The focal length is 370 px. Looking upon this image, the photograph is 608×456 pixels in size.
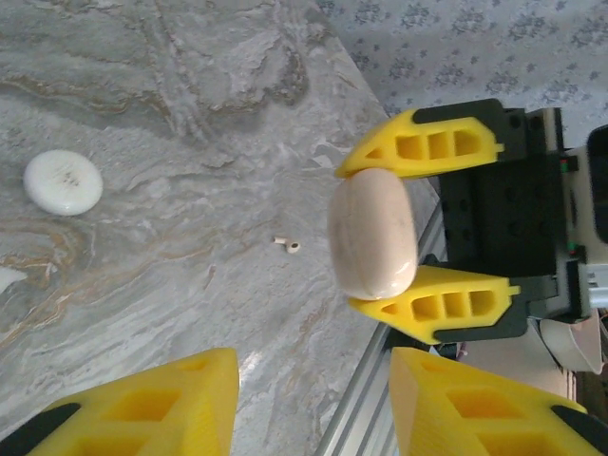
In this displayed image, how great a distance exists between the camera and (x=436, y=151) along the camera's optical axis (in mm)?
149

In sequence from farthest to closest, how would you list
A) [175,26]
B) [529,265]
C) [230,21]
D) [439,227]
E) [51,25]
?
[439,227], [230,21], [175,26], [51,25], [529,265]

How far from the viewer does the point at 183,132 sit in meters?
0.37

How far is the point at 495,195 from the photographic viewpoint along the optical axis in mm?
167

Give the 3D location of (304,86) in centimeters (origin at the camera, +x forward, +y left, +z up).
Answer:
(53.1, -0.3, 20.2)

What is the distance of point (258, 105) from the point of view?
456 millimetres

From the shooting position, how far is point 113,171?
314 mm

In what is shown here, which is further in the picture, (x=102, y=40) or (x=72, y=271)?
(x=102, y=40)

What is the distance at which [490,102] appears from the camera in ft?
0.47

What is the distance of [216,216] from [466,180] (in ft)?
0.84

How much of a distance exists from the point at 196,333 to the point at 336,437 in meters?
0.19

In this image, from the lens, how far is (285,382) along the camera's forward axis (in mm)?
366

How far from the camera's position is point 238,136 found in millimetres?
420

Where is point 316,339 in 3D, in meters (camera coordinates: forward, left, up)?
(0.410, -0.016, -0.123)

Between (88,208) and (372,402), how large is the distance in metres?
0.37

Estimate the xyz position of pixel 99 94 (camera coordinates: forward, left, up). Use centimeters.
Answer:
(32.5, 17.9, 11.8)

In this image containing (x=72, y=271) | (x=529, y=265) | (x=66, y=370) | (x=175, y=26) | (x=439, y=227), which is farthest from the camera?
(x=439, y=227)

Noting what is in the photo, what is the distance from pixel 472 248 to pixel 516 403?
0.13 metres

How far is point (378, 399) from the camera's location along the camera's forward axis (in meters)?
0.45

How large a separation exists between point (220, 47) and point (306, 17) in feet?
0.70

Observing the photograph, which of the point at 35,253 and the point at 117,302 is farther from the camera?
the point at 117,302

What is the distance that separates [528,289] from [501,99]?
1.857ft

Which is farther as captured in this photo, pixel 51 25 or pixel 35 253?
pixel 51 25
